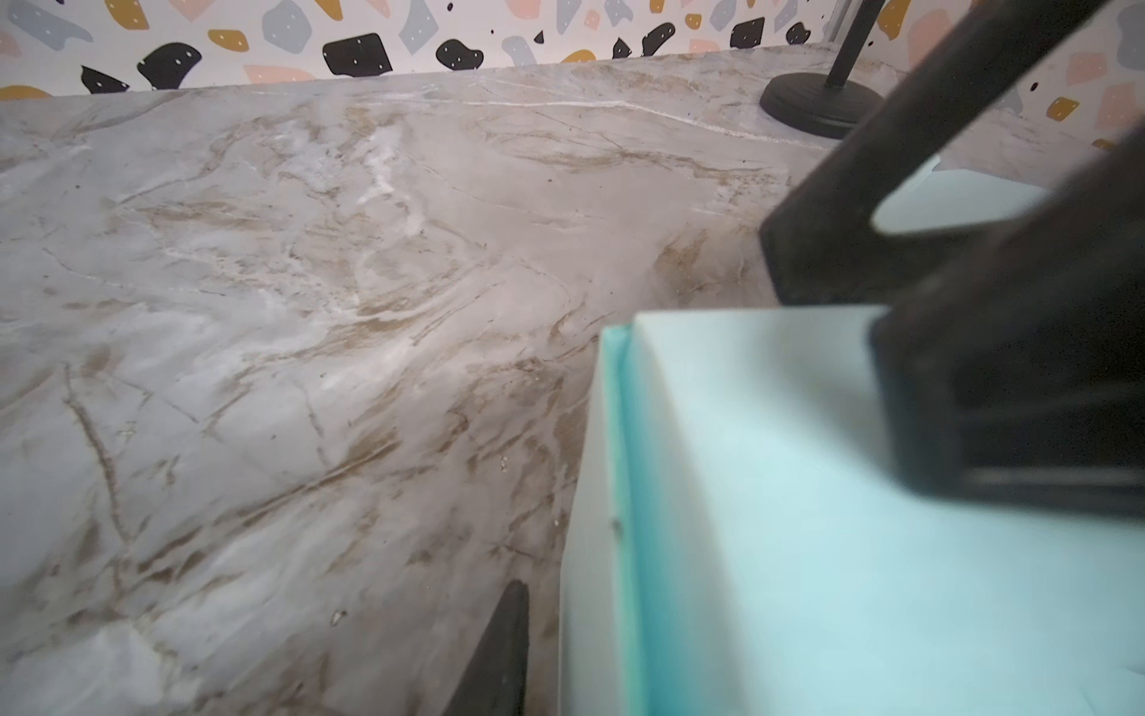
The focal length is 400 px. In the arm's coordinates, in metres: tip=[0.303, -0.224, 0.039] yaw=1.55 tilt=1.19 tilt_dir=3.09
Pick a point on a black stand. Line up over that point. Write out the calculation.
Black stand: at (817, 102)
Where the gripper would land: (555, 638)
Gap right in the picture ≈ 0.232 m
Gap up in the picture ≈ 0.384 m
Picture right, in the arm's axes = (cos(yaw), sin(yaw)) = (cos(1.55), sin(1.55)) = (0.021, 1.000)
Picture up, in the arm's axes = (-sin(yaw), cos(yaw)) = (-1.000, 0.021)
Move = gap right * picture right + gap up * picture up = 0.232 * (0.021, 1.000) + 0.384 * (-1.000, 0.021) = (-0.379, 0.240) m
Target = tip + move = (0.303, -0.224) + (-0.379, 0.240) = (-0.076, 0.016) m
Distance to move = sqrt((-0.379)^2 + 0.240^2) = 0.449 m
Already lined up (within 0.02 m)? 0.449 >= 0.02, so no
